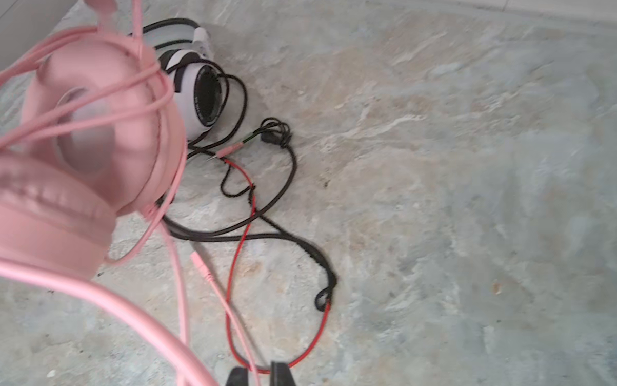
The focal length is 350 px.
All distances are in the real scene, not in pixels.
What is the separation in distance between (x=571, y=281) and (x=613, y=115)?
17.2 centimetres

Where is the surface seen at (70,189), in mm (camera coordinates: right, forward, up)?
(-112, 146, 2)

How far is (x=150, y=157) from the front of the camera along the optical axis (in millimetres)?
191

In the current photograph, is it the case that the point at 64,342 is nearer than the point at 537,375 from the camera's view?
No

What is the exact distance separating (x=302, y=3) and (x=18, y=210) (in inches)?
19.08

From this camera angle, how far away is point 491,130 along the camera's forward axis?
39.9 centimetres

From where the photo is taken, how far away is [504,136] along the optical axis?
0.39 metres

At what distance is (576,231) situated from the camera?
1.145 ft

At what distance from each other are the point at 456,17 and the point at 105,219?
1.556ft

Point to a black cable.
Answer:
[295,176]

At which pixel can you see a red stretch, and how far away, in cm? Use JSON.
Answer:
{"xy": [232, 273], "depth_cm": 35.3}

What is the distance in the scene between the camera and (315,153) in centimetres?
40.9

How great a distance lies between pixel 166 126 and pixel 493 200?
0.31m

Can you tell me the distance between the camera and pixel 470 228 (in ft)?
1.17

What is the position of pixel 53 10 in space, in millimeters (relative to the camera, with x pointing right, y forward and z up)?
(-513, 616, 343)

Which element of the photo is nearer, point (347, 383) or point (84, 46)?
point (84, 46)

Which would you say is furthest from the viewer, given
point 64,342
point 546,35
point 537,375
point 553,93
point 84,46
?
point 546,35

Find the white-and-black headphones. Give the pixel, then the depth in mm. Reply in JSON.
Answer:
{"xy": [195, 91], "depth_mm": 365}

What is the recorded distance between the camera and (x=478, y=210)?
0.36 metres

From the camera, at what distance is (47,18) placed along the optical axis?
61.2cm
